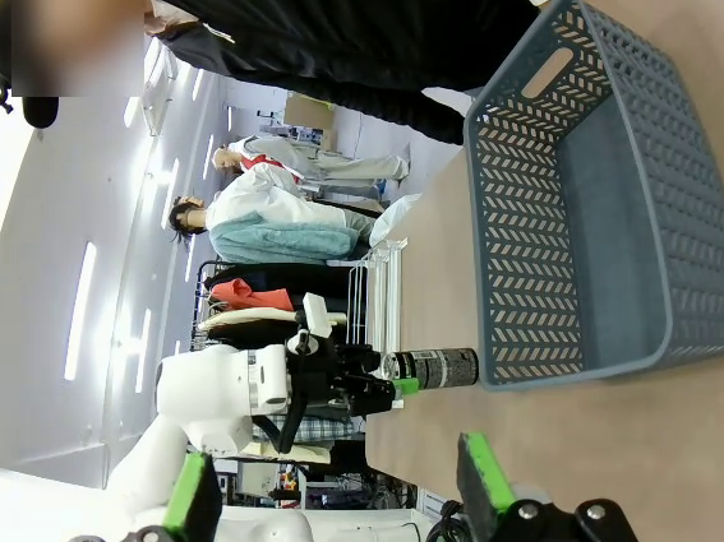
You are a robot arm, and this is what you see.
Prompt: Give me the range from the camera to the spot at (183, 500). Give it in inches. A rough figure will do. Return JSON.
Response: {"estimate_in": 4}

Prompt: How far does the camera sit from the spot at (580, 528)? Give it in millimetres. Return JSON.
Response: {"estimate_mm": 85}

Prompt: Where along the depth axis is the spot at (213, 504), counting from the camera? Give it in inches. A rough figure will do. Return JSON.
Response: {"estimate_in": 5}

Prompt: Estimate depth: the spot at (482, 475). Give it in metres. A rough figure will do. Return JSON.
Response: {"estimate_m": 0.11}

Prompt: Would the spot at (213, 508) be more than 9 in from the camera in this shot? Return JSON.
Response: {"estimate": false}

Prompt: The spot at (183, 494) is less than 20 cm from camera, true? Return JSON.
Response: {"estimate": true}

